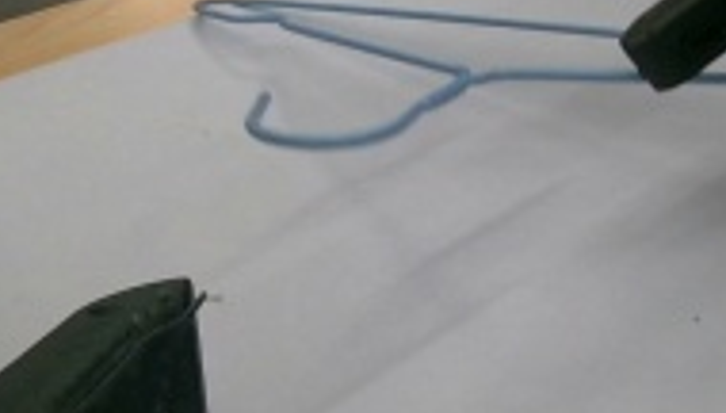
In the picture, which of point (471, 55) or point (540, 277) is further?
point (471, 55)

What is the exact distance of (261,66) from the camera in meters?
0.423

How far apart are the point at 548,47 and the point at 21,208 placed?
0.847 feet

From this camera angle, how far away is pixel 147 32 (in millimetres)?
489

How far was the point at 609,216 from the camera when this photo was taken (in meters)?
0.329

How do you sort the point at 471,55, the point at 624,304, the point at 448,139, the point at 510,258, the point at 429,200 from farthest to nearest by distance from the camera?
1. the point at 471,55
2. the point at 448,139
3. the point at 429,200
4. the point at 510,258
5. the point at 624,304

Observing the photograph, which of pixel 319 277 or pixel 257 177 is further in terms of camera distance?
pixel 257 177

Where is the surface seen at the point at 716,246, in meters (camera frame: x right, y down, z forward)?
(0.140, 0.016, 0.313)

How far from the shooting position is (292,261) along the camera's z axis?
319 millimetres

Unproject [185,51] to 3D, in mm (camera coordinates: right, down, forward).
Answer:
(-86, -76, 435)

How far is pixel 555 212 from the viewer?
13.13 inches

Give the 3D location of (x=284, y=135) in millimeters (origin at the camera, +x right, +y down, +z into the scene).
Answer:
(-33, -31, 379)

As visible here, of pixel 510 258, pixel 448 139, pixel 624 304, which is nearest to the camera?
pixel 624 304

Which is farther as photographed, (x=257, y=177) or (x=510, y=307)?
(x=257, y=177)

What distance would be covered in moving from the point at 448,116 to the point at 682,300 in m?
0.142

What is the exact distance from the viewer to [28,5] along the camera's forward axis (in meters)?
1.708

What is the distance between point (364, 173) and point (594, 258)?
10.4 cm

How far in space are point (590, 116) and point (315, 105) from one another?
129 millimetres

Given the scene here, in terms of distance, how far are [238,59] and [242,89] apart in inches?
1.05

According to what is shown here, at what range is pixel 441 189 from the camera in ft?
1.141

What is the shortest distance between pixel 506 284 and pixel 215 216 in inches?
4.68

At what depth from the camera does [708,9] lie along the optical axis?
0.886 feet

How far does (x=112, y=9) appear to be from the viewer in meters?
0.512
